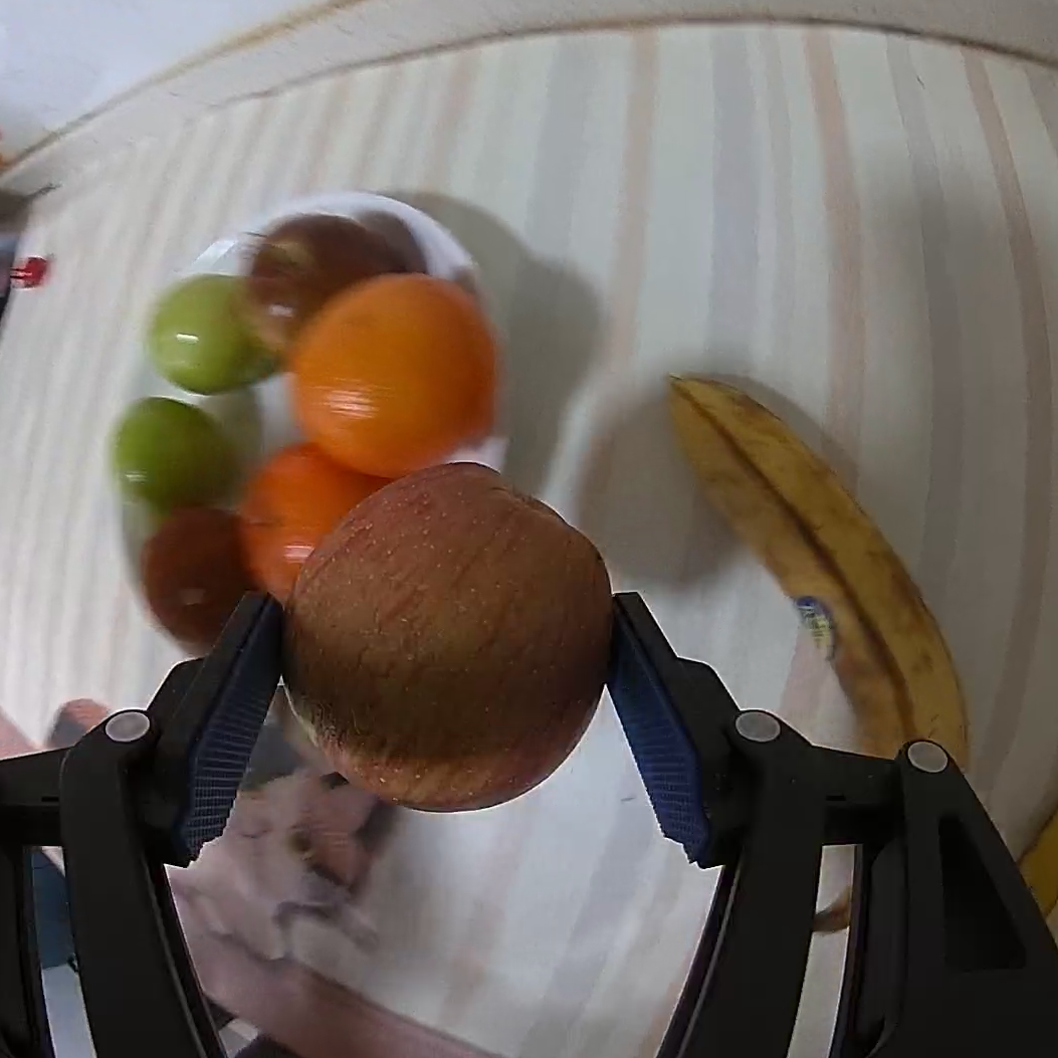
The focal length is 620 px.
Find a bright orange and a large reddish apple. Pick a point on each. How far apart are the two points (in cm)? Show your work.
Bright orange: at (391, 371), depth ≈ 16.8 cm
Large reddish apple: at (446, 642), depth ≈ 9.1 cm
Difference across the image ≈ 5.2 cm
Depth difference = 16.8 - 9.1 = 7.7 cm
Straight-line distance = √(difference across the image² + depth difference²) = √(5.2² + 7.7²) = 9.3 cm
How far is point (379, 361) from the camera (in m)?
0.169
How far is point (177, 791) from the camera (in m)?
0.063
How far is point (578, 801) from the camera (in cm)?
18.6
